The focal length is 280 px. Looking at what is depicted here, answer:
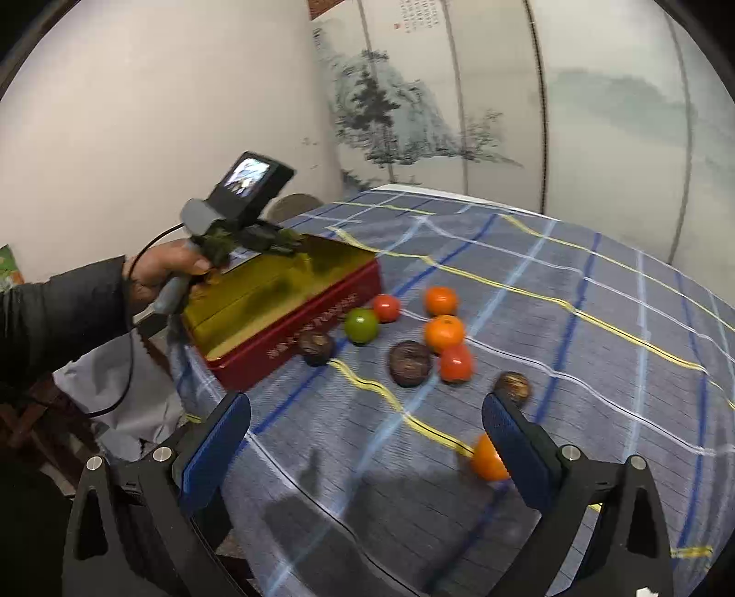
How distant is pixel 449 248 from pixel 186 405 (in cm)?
44.7

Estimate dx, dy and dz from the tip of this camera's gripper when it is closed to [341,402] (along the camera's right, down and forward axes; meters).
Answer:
(-0.023, 0.043, 0.109)

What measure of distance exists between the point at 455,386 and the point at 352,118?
174.4 cm

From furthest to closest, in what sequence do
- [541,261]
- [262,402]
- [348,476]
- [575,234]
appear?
[575,234] > [541,261] > [262,402] > [348,476]

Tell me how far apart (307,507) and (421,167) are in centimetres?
149.8

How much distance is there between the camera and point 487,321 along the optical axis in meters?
0.291

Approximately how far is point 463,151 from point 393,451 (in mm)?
1289

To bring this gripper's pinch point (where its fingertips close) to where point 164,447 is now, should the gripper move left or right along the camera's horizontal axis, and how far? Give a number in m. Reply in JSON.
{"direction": "left", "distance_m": 0.064}

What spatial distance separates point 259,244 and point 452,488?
0.288m

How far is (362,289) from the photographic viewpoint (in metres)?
0.333

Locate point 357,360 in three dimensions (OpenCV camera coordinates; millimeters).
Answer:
(-8, 48, 275)

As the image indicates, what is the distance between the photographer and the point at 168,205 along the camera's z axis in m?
1.269

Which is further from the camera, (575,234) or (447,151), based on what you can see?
(447,151)

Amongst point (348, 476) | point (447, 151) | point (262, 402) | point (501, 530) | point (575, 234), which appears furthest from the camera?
point (447, 151)

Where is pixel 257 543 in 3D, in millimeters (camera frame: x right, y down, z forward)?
(-79, 170, 143)

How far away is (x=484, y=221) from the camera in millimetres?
476

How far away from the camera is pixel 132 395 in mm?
805

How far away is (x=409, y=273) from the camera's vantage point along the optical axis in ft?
1.274

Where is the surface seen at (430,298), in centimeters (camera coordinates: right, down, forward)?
(7.0, -1.4, 30.3)

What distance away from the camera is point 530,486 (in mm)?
62

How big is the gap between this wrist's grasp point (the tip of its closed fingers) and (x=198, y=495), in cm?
8.8

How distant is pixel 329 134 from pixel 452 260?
179.9 centimetres

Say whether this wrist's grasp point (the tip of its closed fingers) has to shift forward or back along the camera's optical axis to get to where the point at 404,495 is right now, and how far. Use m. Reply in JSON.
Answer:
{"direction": "forward", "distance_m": 0.036}

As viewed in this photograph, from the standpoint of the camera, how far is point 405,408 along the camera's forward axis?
0.224 m

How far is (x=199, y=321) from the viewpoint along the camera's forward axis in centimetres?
36.4

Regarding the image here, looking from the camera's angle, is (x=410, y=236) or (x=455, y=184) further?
(x=455, y=184)

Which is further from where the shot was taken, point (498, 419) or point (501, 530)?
point (501, 530)
